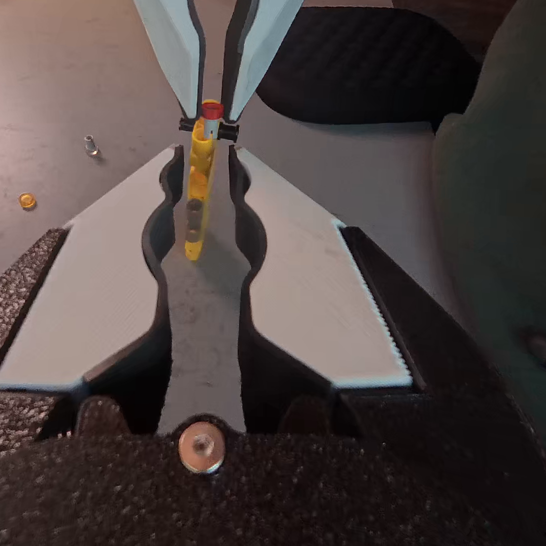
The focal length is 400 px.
> distance from point (474,374) to point (170,177) in m? Leave out the unit.
0.085
> What's the depth to point (170,177) in m? Leave out the unit.
0.113
> distance from camera to point (543,63) in m? Leave out the unit.
0.211
> What is the depth value of point (474,374) in m? Leave out the unit.
0.076
> Which sits in front relative to the camera, point (282,199) or point (510,525)?
point (510,525)
